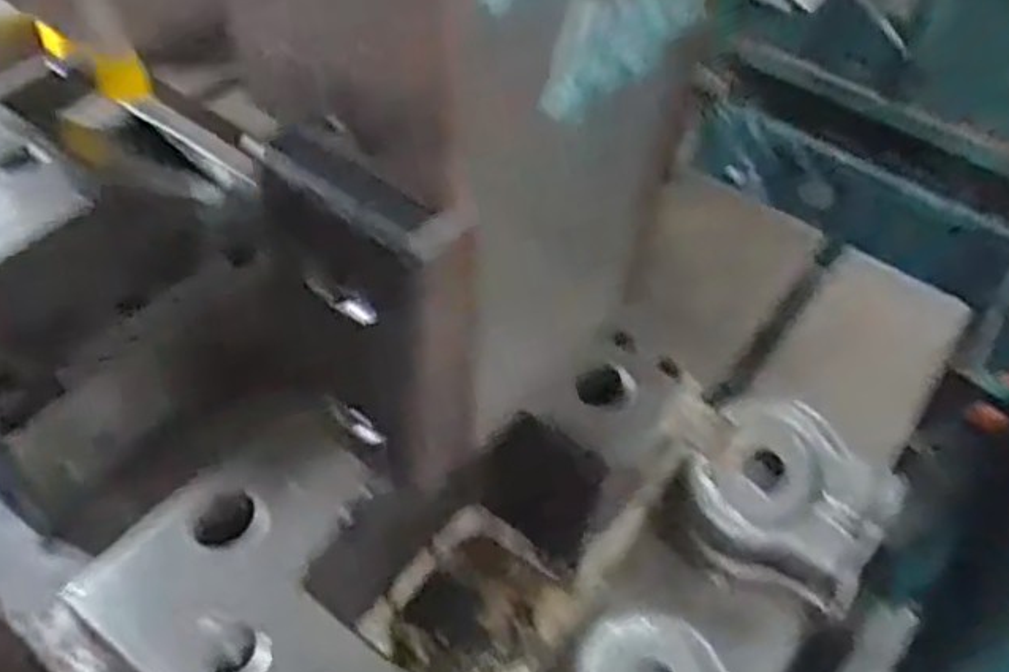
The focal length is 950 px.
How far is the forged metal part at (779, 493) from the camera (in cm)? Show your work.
Opposite edges: (696, 454), (878, 549)
Physical span ≈ 13.5 cm
Span in the image = √((878 − 696)² + (549 − 454)²) = 205 px
Distance = focal length × physical span / span in the image = 950 × 13.5 / 205 = 62.6 cm
